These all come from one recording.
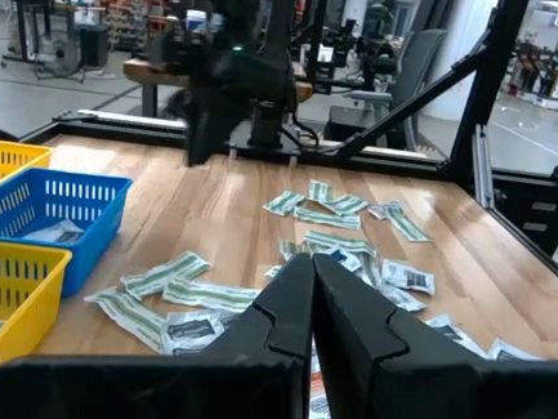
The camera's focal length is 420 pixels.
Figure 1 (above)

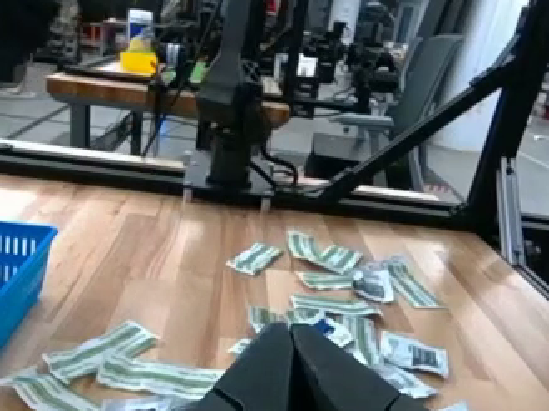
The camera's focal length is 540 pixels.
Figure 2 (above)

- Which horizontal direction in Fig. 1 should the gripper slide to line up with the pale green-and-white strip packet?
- left
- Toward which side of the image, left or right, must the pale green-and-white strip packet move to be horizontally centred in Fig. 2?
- right
